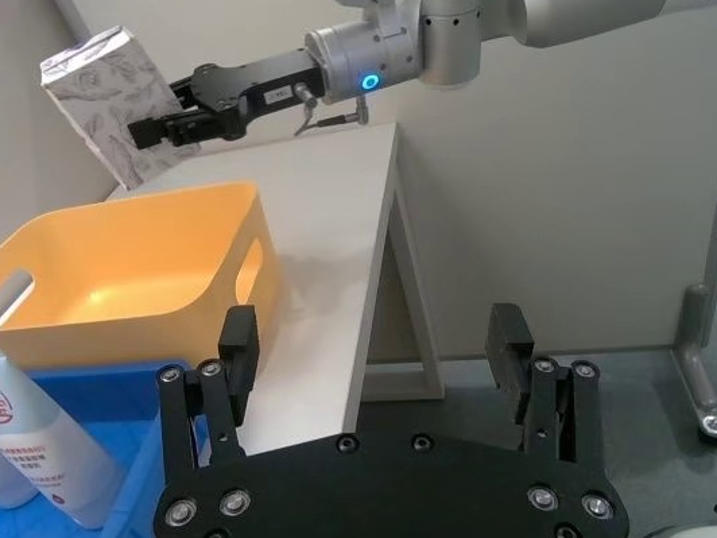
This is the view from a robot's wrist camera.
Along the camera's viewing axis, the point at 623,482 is 1.068 m out.
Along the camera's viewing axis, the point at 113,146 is 0.401 m out.
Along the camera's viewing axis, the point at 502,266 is 1.046 m out.
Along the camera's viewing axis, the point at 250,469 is 0.123 m out.
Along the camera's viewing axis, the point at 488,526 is 0.109 m out.
